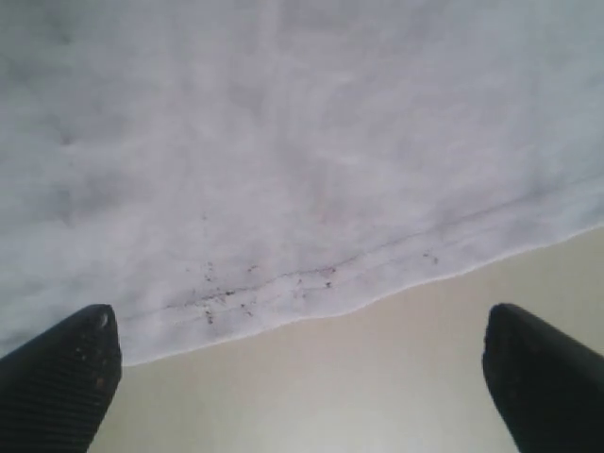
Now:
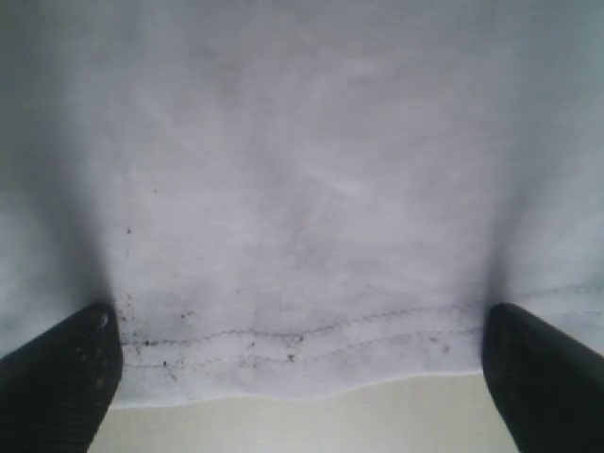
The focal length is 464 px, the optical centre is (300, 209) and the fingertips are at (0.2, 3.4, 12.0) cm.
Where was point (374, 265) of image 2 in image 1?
[377, 210]
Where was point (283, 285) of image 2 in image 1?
[315, 236]
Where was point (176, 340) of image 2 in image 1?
[248, 287]
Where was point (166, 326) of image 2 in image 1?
[239, 279]
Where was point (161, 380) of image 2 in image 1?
[242, 317]
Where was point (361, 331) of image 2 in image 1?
[375, 258]
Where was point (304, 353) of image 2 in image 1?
[337, 280]
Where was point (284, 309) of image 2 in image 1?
[318, 252]
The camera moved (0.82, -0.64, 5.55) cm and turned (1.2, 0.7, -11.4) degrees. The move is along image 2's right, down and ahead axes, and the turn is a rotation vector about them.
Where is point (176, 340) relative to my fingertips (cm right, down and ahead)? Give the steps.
Match in image 1: (248, 287)
Lens distortion: small
With the camera's turn undone = (248, 287) rotated by (-1.2, -0.7, 11.4) degrees = (227, 285)
Shift in y = 285 - 340 = -55 px
Pixels from centre = 285 - 209 = 76 px
Depth = (focal length · move down - pixels from centre · move ahead) / shift = (464 · (-0.64) - 76 · 5.55) / (-55) = (-296.96 - 421.8) / (-55) = -718.76 / (-55) = 13.1 cm
Right of the camera = (x - centre x) · depth / focal length = (176 - 300) · 13.1 / 464 = -3.5 cm
Down from the camera = (y - centre y) · depth / focal length = (340 - 209) · 13.1 / 464 = 3.7 cm
Offset = (right, down, depth) - fingertips = (-3.5, 3.7, 13.1) - (0.2, 3.4, 12.0) = (-3.7, 0.3, 1.1) cm
Is that point where the fingertips would close? maybe
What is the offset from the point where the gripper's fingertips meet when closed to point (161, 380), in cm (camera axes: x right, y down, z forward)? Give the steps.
Match in image 1: (242, 317)
Lens distortion: small
With the camera's turn undone = (242, 317) rotated by (-1.2, -0.7, 11.4) degrees = (215, 313)
Shift in y = 313 - 380 = -67 px
Pixels from centre = 313 - 209 = 104 px
Depth = (focal length · move down - pixels from centre · move ahead) / shift = (464 · (-0.64) - 104 · 5.55) / (-67) = (-296.96 - 577.2) / (-67) = -874.16 / (-67) = 13.0 cm
Right of the camera = (x - centre x) · depth / focal length = (161 - 300) · 13.0 / 464 = -3.9 cm
Down from the camera = (y - centre y) · depth / focal length = (380 - 209) · 13.0 / 464 = 4.8 cm
Offset = (right, down, depth) - fingertips = (-3.9, 4.8, 13.0) - (0.2, 3.4, 12.0) = (-4.1, 1.4, 1.0) cm
Is that point where the fingertips would close? maybe
